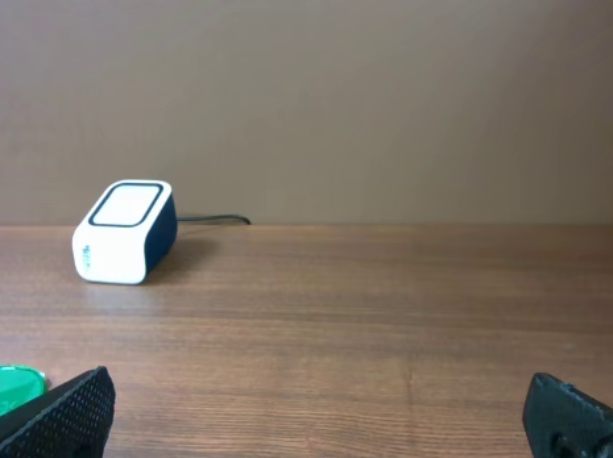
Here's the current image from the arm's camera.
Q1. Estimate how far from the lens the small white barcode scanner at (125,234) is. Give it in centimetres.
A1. Approx. 47.9cm.

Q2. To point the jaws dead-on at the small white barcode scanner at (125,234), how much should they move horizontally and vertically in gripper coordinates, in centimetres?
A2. 22.0cm left; 12.7cm down.

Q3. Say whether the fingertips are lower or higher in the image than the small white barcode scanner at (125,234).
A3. Lower.

